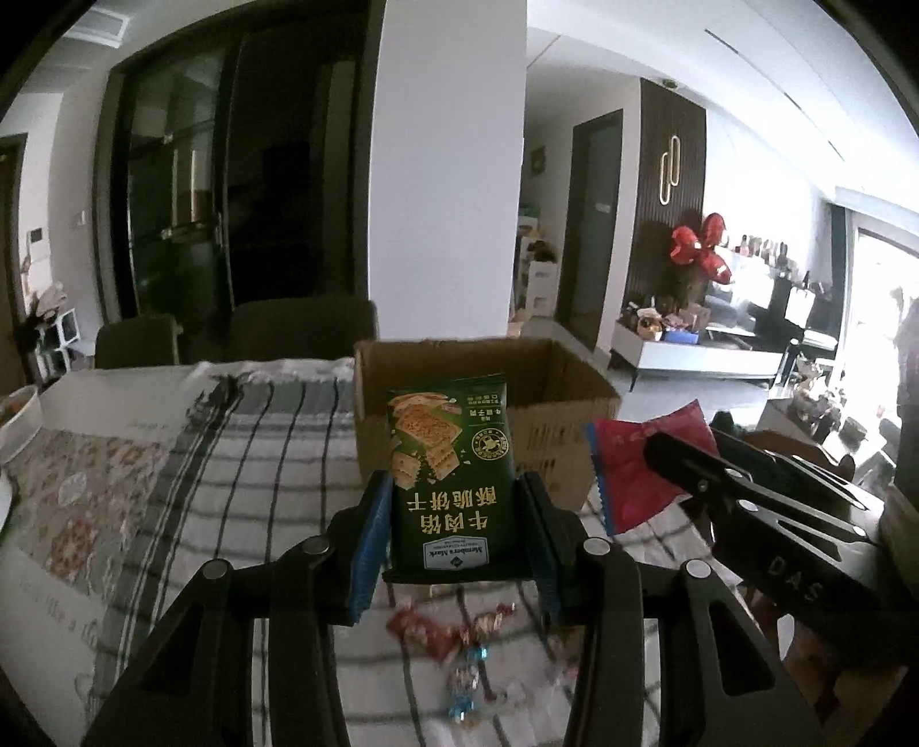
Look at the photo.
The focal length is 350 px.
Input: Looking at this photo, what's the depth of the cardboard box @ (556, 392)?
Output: ~0.41 metres.
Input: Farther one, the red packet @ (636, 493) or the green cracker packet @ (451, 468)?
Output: The red packet.
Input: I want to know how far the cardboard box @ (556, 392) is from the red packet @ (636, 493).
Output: ~0.27 metres.
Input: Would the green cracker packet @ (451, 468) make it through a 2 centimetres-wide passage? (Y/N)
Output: N.
